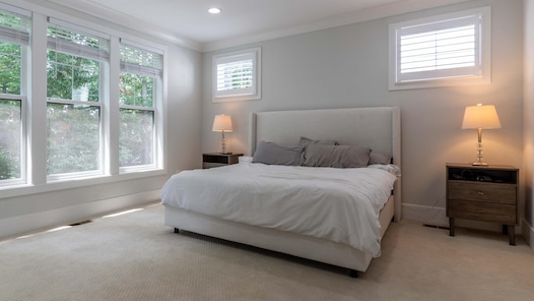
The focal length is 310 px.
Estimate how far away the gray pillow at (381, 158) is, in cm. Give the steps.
Endpoints: (369, 157), (391, 160)
Actual size ≈ 26.7 cm
Size in the image = sqrt((391 - 369)^2 + (160 - 157)^2) = 22 px
Distance = focal length * actual size / size in the image = 310 * 26.7 / 22 = 376.2 cm
